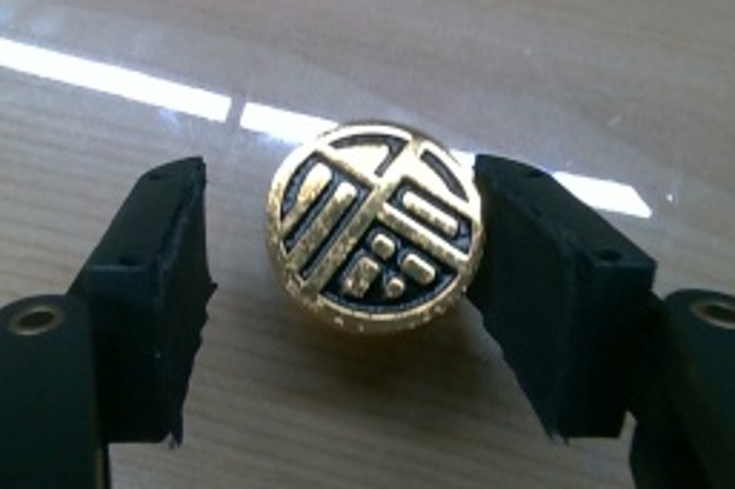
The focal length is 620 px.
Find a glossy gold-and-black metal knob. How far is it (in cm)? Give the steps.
Pixel: (376, 227)
Edge pixels: (270, 228), (481, 228)
Size in pixels = 481 − 270 = 211 px
True size ≈ 2.8 cm
Depth = focal length × true size / size in pixels = 620 × 2.8 / 211 = 8.2 cm
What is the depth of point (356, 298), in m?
0.084
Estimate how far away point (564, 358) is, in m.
0.070
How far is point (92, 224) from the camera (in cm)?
12.5
